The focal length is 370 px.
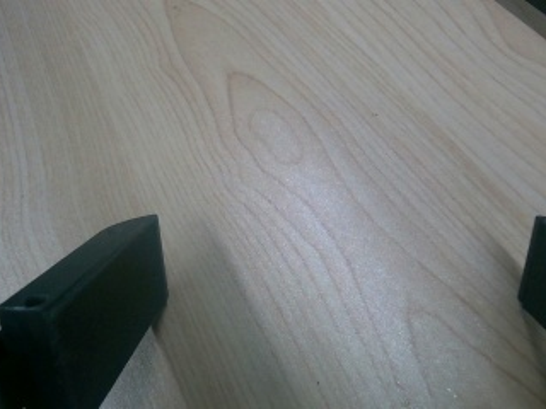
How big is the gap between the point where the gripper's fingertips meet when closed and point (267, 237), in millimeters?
22

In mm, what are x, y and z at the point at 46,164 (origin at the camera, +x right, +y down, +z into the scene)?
(-78, -14, 137)

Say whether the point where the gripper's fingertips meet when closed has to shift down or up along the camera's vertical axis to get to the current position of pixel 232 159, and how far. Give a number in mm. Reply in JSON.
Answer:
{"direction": "up", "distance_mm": 22}

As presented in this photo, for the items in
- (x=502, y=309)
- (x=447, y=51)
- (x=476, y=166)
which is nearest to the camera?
(x=502, y=309)

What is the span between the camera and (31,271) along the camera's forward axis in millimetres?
118

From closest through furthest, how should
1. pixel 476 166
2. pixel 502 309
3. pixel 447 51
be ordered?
1. pixel 502 309
2. pixel 476 166
3. pixel 447 51

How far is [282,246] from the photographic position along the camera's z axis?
114 millimetres

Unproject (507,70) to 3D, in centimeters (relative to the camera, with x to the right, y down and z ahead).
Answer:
(9.2, -5.3, 13.7)

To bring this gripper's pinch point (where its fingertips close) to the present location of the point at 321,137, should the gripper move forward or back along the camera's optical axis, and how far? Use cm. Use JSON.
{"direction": "forward", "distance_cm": 2.0}

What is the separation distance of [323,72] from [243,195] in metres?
0.06

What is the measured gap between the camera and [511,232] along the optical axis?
0.352 feet

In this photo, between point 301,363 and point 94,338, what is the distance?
0.172ft

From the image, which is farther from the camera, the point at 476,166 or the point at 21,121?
the point at 21,121

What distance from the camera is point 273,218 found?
0.12 m

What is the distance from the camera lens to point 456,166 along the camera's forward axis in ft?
0.39

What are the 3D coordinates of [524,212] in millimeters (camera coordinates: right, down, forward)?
(80, 2, 110)

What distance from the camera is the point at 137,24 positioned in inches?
6.62

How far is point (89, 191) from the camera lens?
5.10 inches

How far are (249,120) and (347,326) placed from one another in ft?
0.26

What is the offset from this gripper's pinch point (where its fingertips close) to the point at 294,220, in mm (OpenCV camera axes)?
(-13, -1, 6)

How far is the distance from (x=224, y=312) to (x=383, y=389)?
4.7 cm

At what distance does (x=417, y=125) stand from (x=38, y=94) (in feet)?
0.48

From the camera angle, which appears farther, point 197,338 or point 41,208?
point 41,208

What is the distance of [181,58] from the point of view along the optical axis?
15.6 cm

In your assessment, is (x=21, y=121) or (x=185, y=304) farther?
(x=21, y=121)

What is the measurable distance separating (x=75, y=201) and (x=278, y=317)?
0.255 feet

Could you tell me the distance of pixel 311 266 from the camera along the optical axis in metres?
0.11
